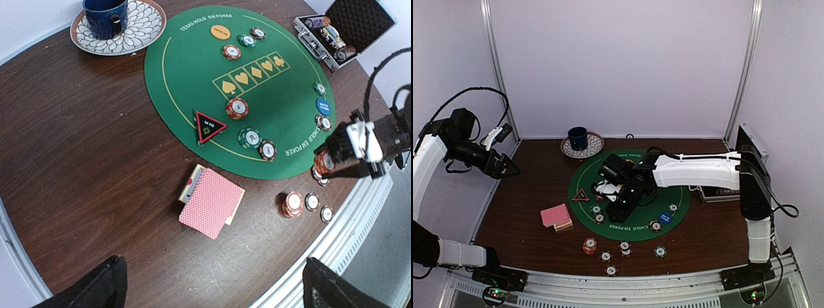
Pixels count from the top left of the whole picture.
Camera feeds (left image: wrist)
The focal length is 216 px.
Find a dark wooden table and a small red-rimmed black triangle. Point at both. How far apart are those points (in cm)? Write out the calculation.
Dark wooden table: pixel (77, 141), depth ≈ 31.7 cm
Small red-rimmed black triangle: pixel (210, 126), depth ≈ 37.7 cm
Difference across the image ≈ 22.5 cm
Depth difference = 37.7 − 31.7 = 6.0 cm
Total distance = √(difference across the image² + depth difference²) = √(22.5² + 6.0²) = 23.3 cm
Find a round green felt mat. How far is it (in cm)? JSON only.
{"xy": [186, 71], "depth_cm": 40.5}
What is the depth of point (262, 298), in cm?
33.3
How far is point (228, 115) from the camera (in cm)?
40.3
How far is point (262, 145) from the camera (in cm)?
39.8
